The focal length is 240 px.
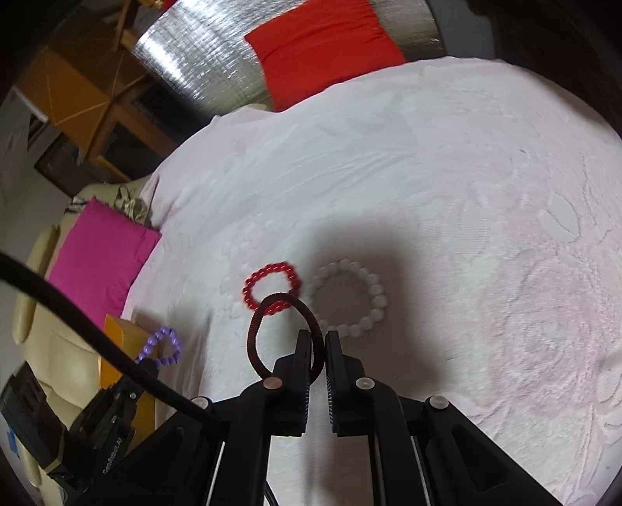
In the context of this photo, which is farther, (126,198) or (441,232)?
(126,198)

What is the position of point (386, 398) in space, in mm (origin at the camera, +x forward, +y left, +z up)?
(71, -24, -42)

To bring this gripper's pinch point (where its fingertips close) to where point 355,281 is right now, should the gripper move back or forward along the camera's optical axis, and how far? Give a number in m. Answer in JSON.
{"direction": "forward", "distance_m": 0.057}

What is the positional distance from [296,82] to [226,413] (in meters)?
0.712

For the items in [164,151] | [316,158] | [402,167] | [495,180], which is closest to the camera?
[495,180]

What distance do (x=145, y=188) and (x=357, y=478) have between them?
2.671ft

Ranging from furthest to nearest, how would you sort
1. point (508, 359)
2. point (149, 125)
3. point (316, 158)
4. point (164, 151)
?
point (164, 151) → point (149, 125) → point (316, 158) → point (508, 359)

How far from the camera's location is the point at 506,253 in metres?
0.135

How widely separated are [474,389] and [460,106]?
1.043ft

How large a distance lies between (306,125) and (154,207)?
511 millimetres

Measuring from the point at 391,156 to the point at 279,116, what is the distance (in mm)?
352

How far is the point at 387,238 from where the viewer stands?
0.187m

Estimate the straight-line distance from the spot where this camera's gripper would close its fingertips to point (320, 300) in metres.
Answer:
0.067

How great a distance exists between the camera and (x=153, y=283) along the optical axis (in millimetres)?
402

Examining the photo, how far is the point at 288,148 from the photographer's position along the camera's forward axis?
0.342 meters

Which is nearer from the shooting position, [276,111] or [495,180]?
[495,180]

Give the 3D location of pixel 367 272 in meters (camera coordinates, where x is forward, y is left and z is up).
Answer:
(0.183, -0.041, 0.001)

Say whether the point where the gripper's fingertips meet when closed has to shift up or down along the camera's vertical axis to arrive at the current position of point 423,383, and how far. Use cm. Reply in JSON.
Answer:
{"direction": "down", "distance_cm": 3.4}

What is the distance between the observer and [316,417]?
0.504 ft

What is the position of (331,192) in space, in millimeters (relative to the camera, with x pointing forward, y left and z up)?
(240, -18, 86)

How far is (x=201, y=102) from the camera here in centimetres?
72.0

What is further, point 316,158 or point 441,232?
point 316,158

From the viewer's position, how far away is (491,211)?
0.151m

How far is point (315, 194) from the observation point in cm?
25.1

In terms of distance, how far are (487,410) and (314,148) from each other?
349mm

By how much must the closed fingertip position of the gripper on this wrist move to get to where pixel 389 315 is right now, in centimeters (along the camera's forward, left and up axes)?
(3.3, -5.2, 0.7)

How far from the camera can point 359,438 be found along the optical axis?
13.3cm
